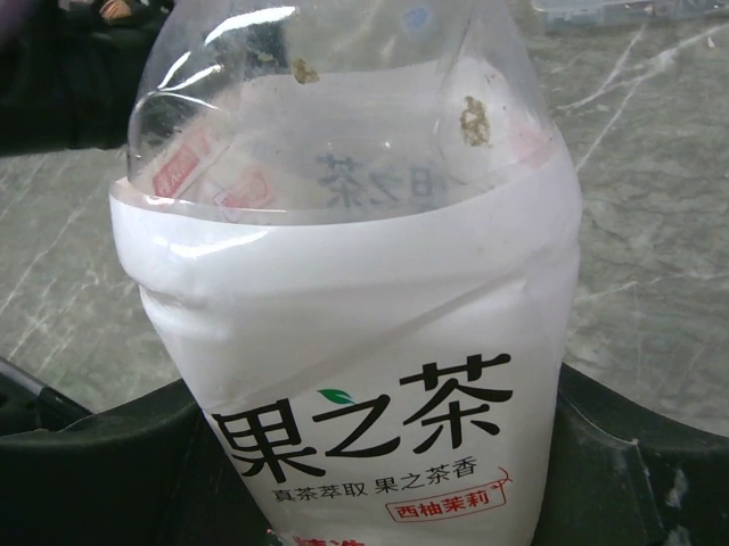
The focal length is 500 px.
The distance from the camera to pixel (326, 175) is sixty-seven millimetres.
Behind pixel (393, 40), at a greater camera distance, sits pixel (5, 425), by four hundred thirty-three millimetres.
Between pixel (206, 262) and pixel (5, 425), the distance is five hundred sixty-two millimetres.
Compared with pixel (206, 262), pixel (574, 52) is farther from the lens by three hundred three millimetres.
